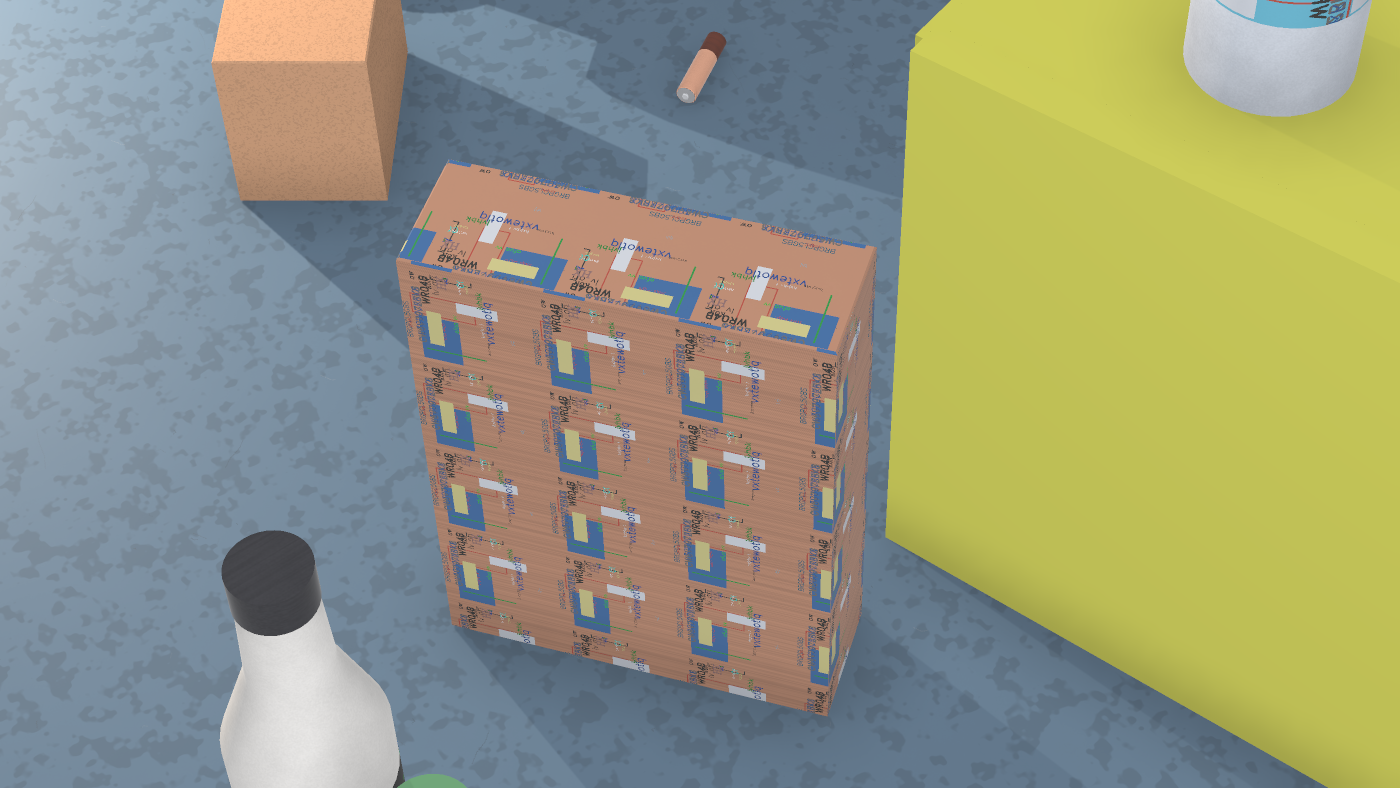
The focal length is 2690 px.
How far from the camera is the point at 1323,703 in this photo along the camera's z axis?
40.82 inches

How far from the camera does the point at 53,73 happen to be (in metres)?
1.36

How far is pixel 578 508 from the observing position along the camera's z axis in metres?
1.04

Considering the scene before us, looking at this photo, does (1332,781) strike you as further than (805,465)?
Yes

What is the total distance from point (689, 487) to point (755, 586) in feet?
0.19

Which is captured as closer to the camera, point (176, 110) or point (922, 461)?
point (922, 461)

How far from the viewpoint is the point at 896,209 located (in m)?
1.29

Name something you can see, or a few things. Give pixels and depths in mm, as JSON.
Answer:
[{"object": "battery", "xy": [701, 67], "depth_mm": 1339}]

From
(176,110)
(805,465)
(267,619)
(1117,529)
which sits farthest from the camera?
(176,110)

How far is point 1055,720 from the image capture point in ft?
3.59

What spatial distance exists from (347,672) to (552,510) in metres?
0.16

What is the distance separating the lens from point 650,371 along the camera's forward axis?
38.00 inches

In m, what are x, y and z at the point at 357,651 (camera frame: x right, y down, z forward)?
(-0.143, 0.108, 1.123)

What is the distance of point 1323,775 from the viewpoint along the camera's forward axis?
1.07 m

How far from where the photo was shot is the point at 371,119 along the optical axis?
1255mm

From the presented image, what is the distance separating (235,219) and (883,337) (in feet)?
1.04

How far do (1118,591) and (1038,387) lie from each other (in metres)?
0.10

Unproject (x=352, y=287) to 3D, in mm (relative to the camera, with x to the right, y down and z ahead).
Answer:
(-163, -50, 1260)
